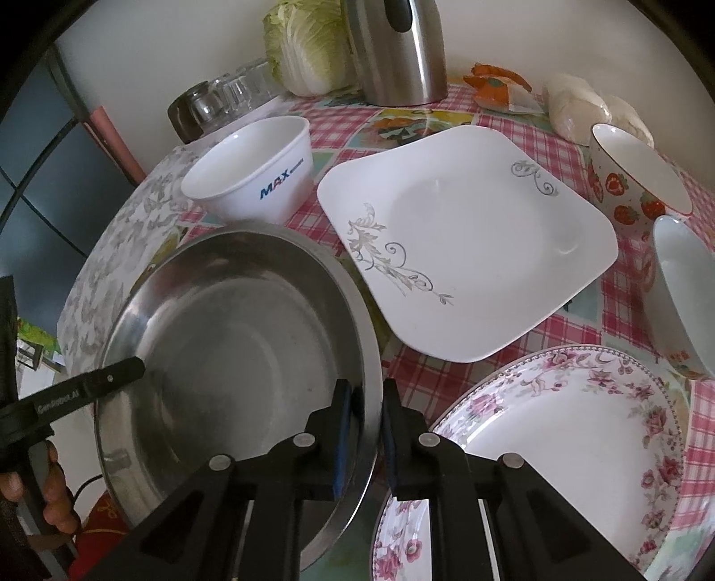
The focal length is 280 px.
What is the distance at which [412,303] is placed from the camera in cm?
13.5

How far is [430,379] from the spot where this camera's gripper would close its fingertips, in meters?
0.04

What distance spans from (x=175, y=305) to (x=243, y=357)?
0.09 m

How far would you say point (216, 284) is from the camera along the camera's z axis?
191 mm

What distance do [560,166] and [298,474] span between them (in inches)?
12.11

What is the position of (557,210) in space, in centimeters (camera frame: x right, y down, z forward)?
(13.6, -7.3, 14.6)

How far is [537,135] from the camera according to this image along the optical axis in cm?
20.7

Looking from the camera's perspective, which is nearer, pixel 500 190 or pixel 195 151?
pixel 500 190

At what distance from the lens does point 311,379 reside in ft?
0.48

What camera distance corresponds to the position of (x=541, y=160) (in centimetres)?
19.2

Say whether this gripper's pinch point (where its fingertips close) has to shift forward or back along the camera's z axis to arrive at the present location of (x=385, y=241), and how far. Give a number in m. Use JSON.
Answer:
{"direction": "forward", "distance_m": 0.041}

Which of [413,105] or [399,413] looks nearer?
[399,413]

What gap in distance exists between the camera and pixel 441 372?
0.450 ft

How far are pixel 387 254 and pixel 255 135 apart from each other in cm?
18.5

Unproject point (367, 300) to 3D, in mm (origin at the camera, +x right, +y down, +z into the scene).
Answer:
(3, -9, 164)

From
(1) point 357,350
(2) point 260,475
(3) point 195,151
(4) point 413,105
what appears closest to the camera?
(2) point 260,475

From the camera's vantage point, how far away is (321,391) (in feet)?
0.47

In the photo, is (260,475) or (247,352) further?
(247,352)

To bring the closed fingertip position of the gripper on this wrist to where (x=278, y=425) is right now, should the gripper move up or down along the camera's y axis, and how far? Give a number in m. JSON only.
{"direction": "down", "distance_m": 0.026}

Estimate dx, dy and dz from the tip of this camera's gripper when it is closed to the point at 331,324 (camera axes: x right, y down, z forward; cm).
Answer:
(-1.8, -3.2, 1.9)

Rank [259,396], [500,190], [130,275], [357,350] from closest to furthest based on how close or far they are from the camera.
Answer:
[357,350] < [259,396] < [500,190] < [130,275]

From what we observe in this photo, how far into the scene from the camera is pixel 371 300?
164mm

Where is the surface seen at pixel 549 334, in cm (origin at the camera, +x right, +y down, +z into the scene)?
(10.8, 1.1, 13.1)

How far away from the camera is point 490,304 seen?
0.439 ft

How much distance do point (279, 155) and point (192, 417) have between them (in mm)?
186

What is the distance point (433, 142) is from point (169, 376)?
0.28 metres

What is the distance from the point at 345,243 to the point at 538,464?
0.517ft
